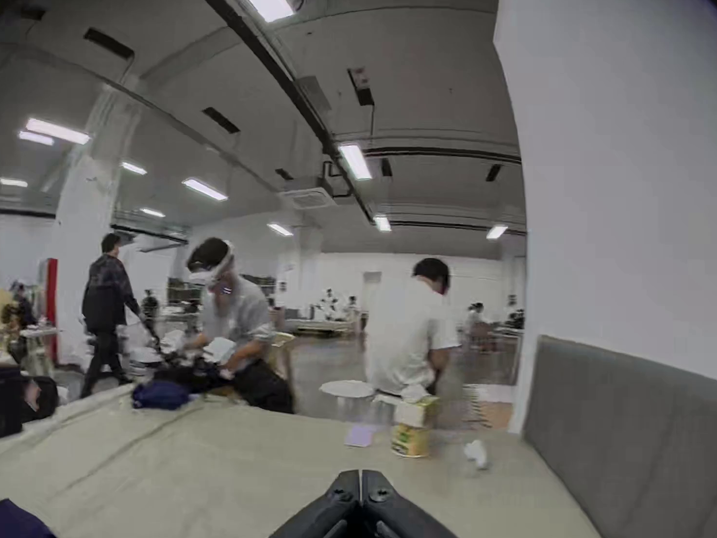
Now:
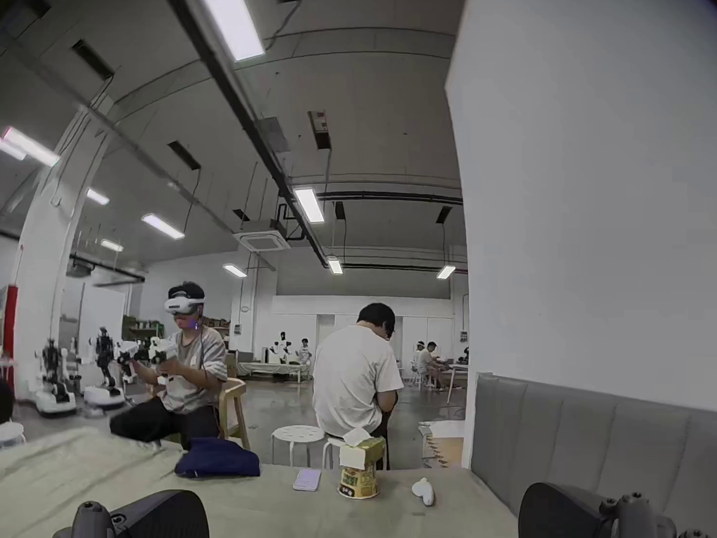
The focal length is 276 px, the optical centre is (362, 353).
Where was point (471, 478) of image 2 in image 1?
[522, 443]
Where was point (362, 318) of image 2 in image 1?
[418, 272]
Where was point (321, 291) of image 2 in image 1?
[368, 249]
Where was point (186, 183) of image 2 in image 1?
[225, 147]
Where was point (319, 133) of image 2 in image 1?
[360, 90]
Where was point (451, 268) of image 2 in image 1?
[502, 228]
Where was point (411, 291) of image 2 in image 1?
[460, 249]
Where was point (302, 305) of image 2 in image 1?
[349, 262]
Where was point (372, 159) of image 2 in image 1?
[417, 115]
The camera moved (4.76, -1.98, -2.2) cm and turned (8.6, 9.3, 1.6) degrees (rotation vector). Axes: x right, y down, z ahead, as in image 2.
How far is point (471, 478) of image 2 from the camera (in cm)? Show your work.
Same point in image 1: (522, 443)
Lens distortion: too large to triangulate
Estimated depth ≈ 88.7 cm
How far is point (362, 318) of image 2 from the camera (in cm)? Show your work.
Same point in image 1: (418, 272)
Lens distortion: small
Corrected for the turn = (418, 272) rotated by (-8.6, -9.3, -1.6) degrees = (370, 316)
Shift in x = 370 - 362 = 8 px, too small to triangulate
Estimated depth ≈ 153.6 cm
